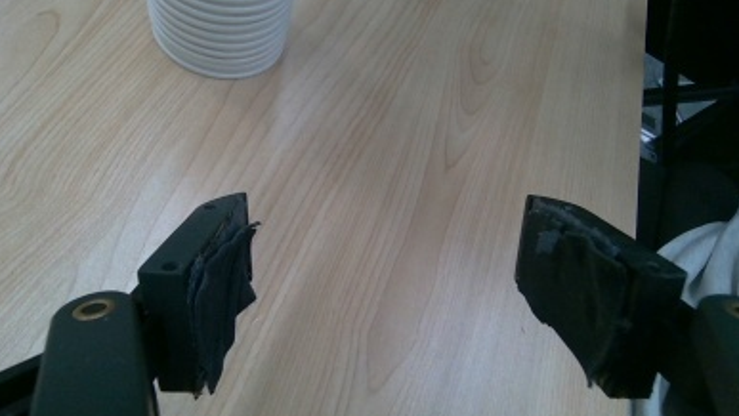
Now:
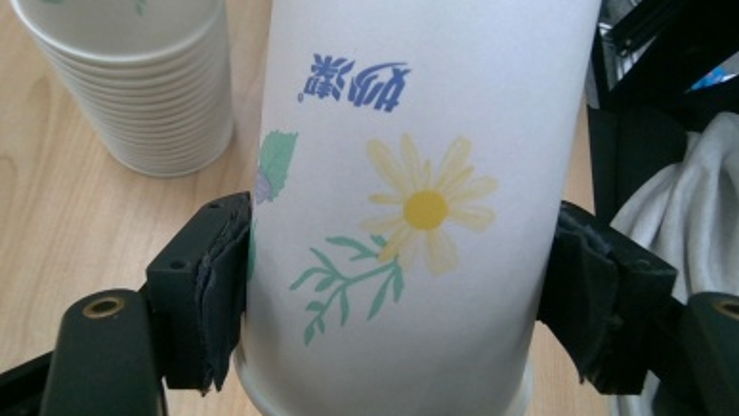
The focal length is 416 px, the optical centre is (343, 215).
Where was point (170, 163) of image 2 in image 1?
[212, 55]
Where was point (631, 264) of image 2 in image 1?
on the gripper
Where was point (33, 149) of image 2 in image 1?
[82, 14]
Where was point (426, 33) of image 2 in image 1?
out of view
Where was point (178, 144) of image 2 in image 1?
[227, 30]
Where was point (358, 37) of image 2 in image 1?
out of view
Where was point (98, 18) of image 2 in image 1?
out of view
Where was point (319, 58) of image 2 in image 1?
out of view
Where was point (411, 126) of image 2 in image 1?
out of view
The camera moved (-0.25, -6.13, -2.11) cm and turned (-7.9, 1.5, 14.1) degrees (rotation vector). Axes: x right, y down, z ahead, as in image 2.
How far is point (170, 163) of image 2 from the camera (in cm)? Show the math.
Same point in image 1: (212, 55)
Lens distortion: small
With the camera's turn undone = (212, 55) rotated by (7.9, -1.5, -14.1) degrees = (147, 26)
Parallax in y = 26 - 163 = -137 px
Pixels from centre = 26 - 215 = -189 px
Depth = (focal length × move down - pixels from centre × move ahead) / parallax = (416 × (-6.13) - (-189) × (-2.11)) / (-137) = (-2550.08 - 398.79) / (-137) = -2948.87 / (-137) = 21.5 cm
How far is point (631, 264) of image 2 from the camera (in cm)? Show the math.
Same point in image 1: it moves with the camera, so can't triangulate
Depth ≈ 7.2 cm
